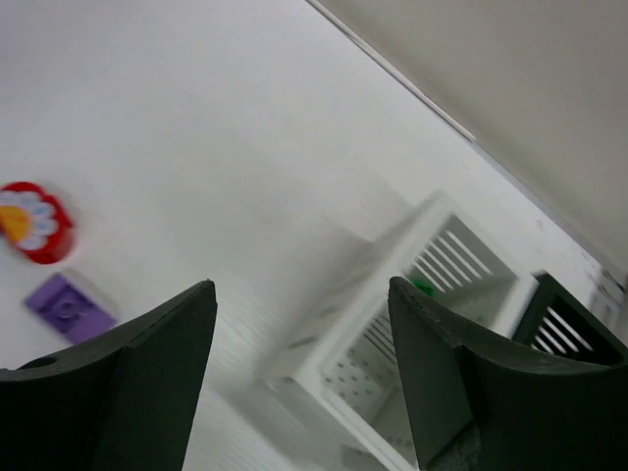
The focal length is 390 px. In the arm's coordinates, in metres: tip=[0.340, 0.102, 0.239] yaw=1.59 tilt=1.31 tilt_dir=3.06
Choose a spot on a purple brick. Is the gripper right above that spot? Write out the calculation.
Purple brick: pixel (57, 301)
Where the gripper would land: (227, 357)
Gap right in the picture ≈ -0.133 m
Gap up in the picture ≈ 0.034 m
Picture right, in the arm's axes = (cos(yaw), sin(yaw)) = (cos(1.59), sin(1.59)) = (-0.019, 1.000)
Picture up, in the arm's axes = (-sin(yaw), cos(yaw)) = (-1.000, -0.019)
Move = gap right × picture right + gap up × picture up = -0.133 × (-0.019, 1.000) + 0.034 × (-1.000, -0.019) = (-0.031, -0.134) m
Target = tip + move = (0.340, 0.102) + (-0.031, -0.134) = (0.309, -0.032) m
Distance to move = √((-0.031)² + (-0.134)²) = 0.138 m
Lined up (within 0.02 m)? 0.138 ≥ 0.02, so no
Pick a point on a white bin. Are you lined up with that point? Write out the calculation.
White bin: pixel (478, 270)
Where the gripper would land: (227, 357)
Gap right in the picture ≈ 0.188 m
Gap up in the picture ≈ 0.064 m
Picture right, in the arm's axes = (cos(yaw), sin(yaw)) = (cos(1.59), sin(1.59)) = (-0.019, 1.000)
Picture up, in the arm's axes = (-sin(yaw), cos(yaw)) = (-1.000, -0.019)
Move = gap right × picture right + gap up × picture up = 0.188 × (-0.019, 1.000) + 0.064 × (-1.000, -0.019) = (-0.068, 0.187) m
Target = tip + move = (0.340, 0.102) + (-0.068, 0.187) = (0.272, 0.289) m
Distance to move = √((-0.068)² + 0.187²) = 0.199 m
Lined up (within 0.02 m)? 0.199 ≥ 0.02, so no
